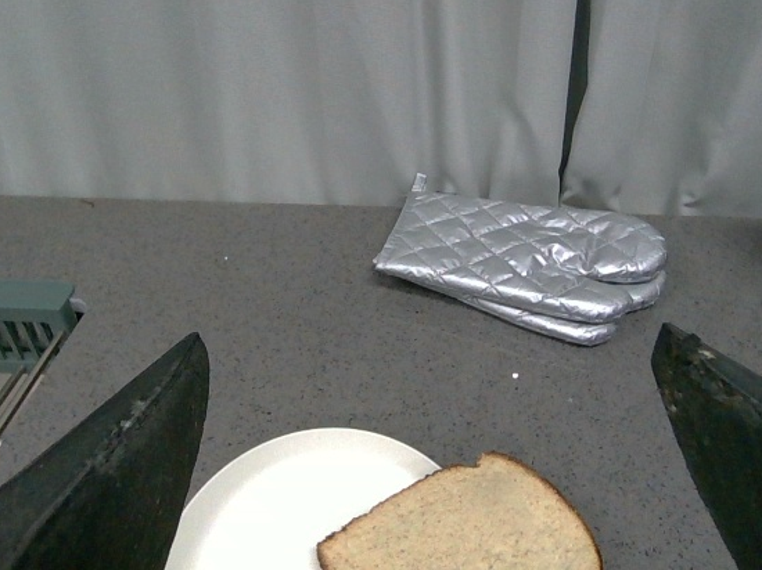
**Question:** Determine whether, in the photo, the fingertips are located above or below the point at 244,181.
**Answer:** Below.

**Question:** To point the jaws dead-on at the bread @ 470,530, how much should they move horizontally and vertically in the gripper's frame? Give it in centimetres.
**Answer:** 4.5 cm right; 22.5 cm down.

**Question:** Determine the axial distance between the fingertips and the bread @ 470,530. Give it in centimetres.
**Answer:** 10.8 cm.

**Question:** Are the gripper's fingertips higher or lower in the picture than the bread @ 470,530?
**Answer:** Higher.

